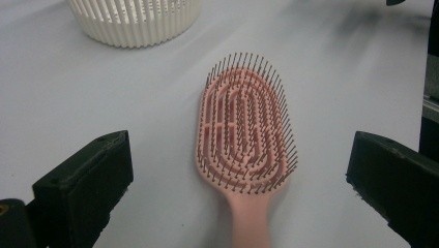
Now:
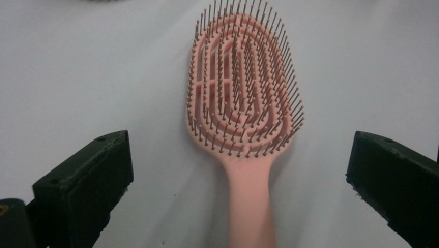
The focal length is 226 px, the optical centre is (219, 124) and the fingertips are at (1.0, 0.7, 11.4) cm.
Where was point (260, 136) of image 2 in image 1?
[260, 176]
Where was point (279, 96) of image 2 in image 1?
[276, 140]
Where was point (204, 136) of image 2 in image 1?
[212, 174]
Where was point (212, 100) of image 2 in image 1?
[219, 141]
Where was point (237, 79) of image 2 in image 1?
[241, 124]
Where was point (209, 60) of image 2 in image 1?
[217, 105]
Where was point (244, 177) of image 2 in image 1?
[245, 210]
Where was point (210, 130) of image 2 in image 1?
[217, 168]
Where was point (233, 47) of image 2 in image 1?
[238, 95]
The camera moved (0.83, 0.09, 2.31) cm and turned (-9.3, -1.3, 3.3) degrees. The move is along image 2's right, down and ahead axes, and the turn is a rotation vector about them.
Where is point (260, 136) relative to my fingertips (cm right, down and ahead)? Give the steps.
Match in image 1: (260, 176)
Lens distortion: small
Without the rotation = (260, 176) rotated by (9.3, 1.3, -3.3) degrees = (266, 136)
Shift in x = 266 − 260 = 6 px, too small to triangulate
Depth ≈ 13.1 cm
Right of the camera = (x − centre x) × depth / focal length = (260 − 219) × 13.1 / 226 = 2.4 cm
Down from the camera = (y − centre y) × depth / focal length = (136 − 124) × 13.1 / 226 = 0.7 cm
Offset = (right, down, depth) − fingertips = (2.4, 0.7, 13.1) − (1.0, 0.7, 11.4) = (1.4, 0.0, 1.7) cm
If I closed now, would that point be between the fingertips? no
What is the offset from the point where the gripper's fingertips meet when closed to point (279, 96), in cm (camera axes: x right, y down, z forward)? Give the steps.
Match in image 1: (276, 140)
Lens distortion: small
Without the rotation = (276, 140) rotated by (9.3, 1.3, -3.3) degrees = (281, 100)
Shift in y = 100 − 96 = 4 px, too small to triangulate
Depth ≈ 15.8 cm
Right of the camera = (x − centre x) × depth / focal length = (279 − 219) × 15.8 / 226 = 4.2 cm
Down from the camera = (y − centre y) × depth / focal length = (96 − 124) × 15.8 / 226 = -2.0 cm
Offset = (right, down, depth) − fingertips = (4.2, -2.0, 15.8) − (1.0, 0.7, 11.4) = (3.2, -2.7, 4.4) cm
If I closed now, would that point be between the fingertips? no
